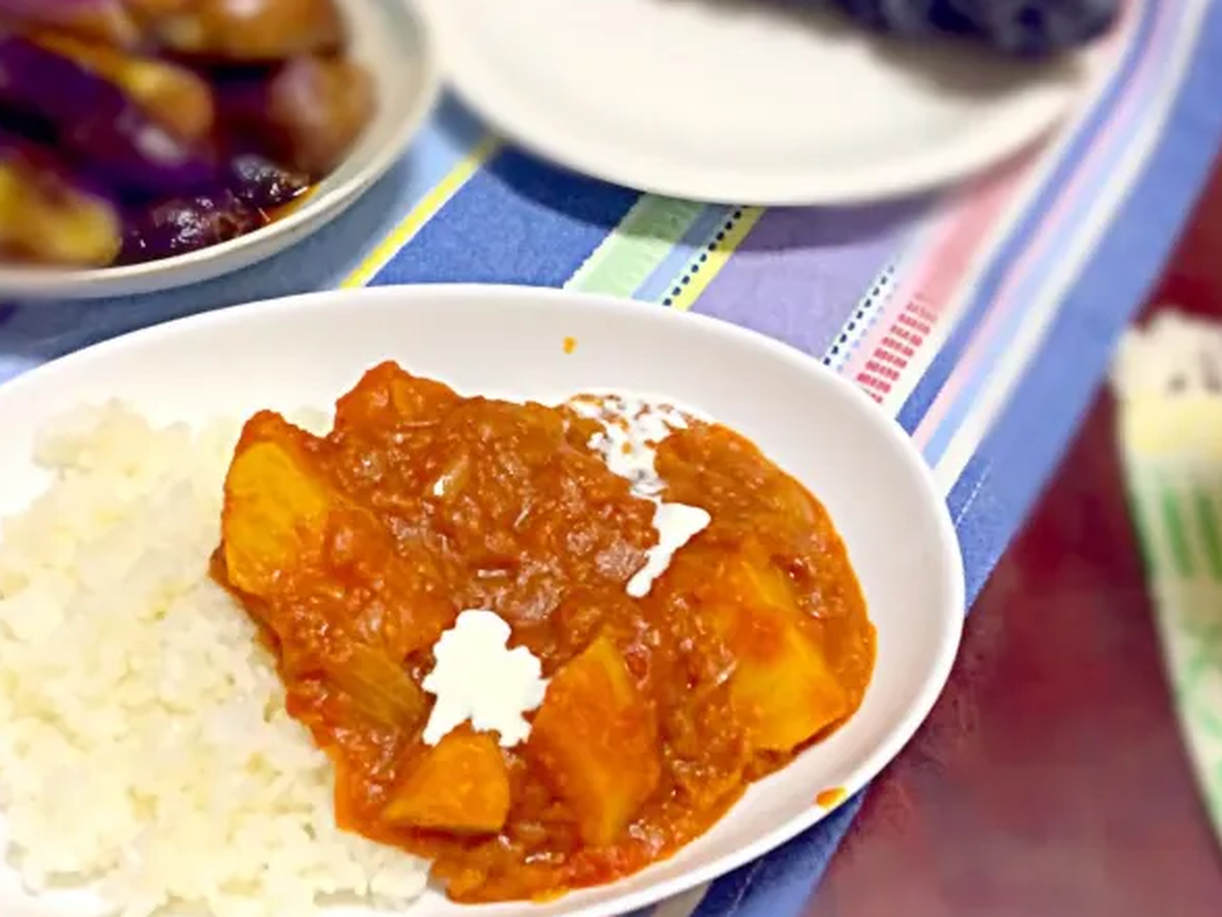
Operator: please estimate depth for the chunk of potato at 597,743
Robot: ~40.2 centimetres
Operator: From the camera, how far is the tomato-based sauce at 564,601?
Robot: ~43.3 centimetres
Operator: From the chunk of potato at 597,743, how far is the steamed white rice at 142,699?
Robot: ~9.6 centimetres
Operator: Camera-to-steamed white rice range?
Robot: ~41.4 centimetres
Operator: If I'm looking through this camera, how far away is the surface at 267,641?
Robot: ~42.4 centimetres
Operator: Let me know the depth of the surface at 799,111.
Robot: ~57.7 centimetres
Operator: What's the length of the vector from the tomato-based sauce at 564,601 to the surface at 1156,105?
Robot: ~26.5 centimetres
Operator: Which sits further from the lens, the surface at 674,689 or the surface at 1156,105?
Robot: the surface at 1156,105
